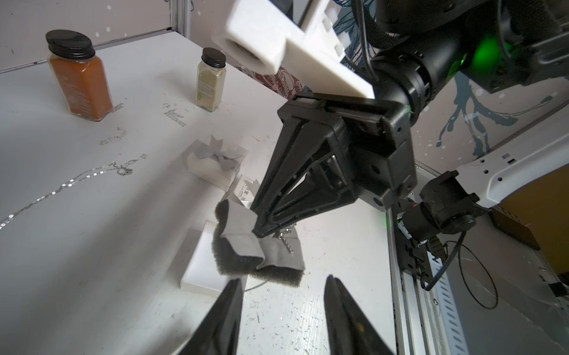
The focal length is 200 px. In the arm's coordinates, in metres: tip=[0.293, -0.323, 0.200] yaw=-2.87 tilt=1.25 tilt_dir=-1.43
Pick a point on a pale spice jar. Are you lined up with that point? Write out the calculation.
Pale spice jar: at (212, 69)
Where the gripper would land if lowered vertically: (224, 337)
Error right in the picture: about -0.109 m
Error up in the picture: about 0.359 m
Picture right, in the arm's axes = (cos(yaw), sin(yaw)) = (cos(-2.87), sin(-2.87)) = (-0.963, -0.268)
Picture up, in the arm's axes = (-sin(yaw), cos(yaw)) = (0.268, -0.963)
Move = error right * picture right + error up * picture up = -0.109 * (-0.963, -0.268) + 0.359 * (0.268, -0.963) = (0.201, -0.317) m
New position = tip + move = (0.293, -0.323) + (0.201, -0.317) = (0.494, -0.640) m
Length of the move = sqrt(0.201^2 + (-0.317)^2) = 0.375 m
Lined up (within 0.02 m)? 0.375 >= 0.02, so no
